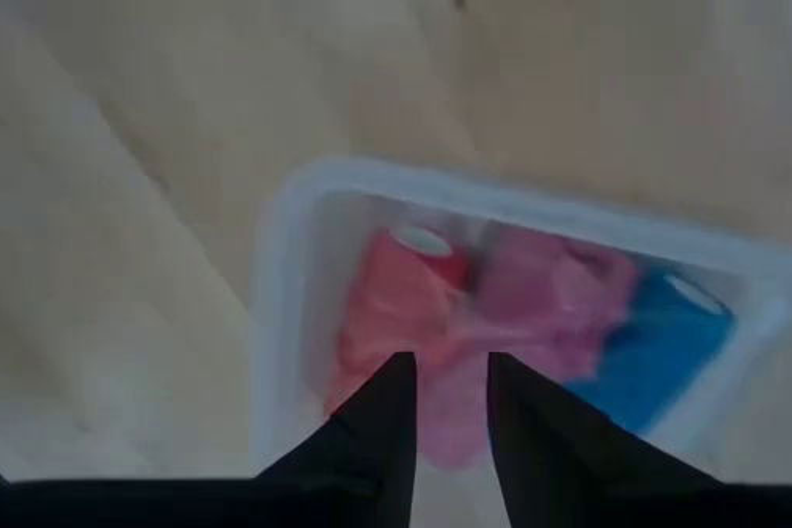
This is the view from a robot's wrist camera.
Operator: Compute the distance along the gripper's forward axis from the finger tips to the pink-red rolls. Answer in centimetres. Round it. Write numbers in words.
Robot: Eight centimetres
Operator: In the left-right direction, how far is the blue bandage from the fingers, in centimetres? Round it. Write numbers in words.
Robot: Right by nine centimetres
Operator: how far in front of the tool tip is the blue bandage, along the approach
Answer in centimetres. Round it. Write numbers in words.
Robot: Eight centimetres
